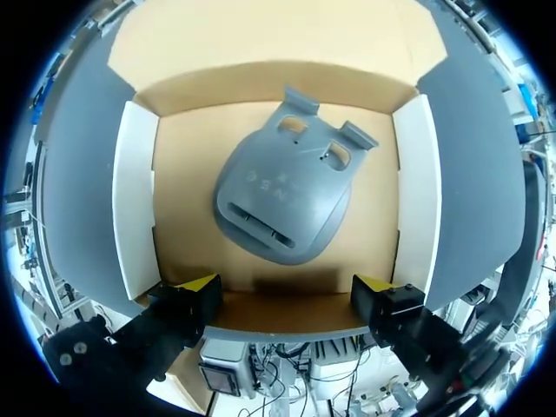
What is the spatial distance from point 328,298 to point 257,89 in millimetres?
155

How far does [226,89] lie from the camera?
0.324ft

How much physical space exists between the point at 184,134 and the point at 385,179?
0.520ft

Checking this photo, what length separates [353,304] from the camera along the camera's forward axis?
4.01 inches

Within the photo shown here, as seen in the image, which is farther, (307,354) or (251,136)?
(307,354)

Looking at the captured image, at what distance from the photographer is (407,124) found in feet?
0.336

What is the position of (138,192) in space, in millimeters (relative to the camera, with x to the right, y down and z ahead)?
(-115, -17, 107)

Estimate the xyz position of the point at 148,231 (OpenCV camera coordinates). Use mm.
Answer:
(-113, 14, 119)

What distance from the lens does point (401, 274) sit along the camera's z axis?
11.6cm

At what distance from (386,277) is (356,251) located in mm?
39

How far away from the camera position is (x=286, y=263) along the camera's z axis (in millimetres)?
125

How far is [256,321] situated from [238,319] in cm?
1.1

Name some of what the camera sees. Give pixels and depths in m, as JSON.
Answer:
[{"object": "grey metal phone stand", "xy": [282, 202], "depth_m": 0.107}, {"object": "box floor", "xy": [187, 166], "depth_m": 0.121}]

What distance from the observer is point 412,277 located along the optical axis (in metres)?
0.104

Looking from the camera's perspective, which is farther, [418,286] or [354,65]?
[418,286]

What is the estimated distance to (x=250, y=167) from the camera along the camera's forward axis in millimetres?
106

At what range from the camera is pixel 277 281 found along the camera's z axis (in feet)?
0.419

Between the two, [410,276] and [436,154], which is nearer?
[436,154]
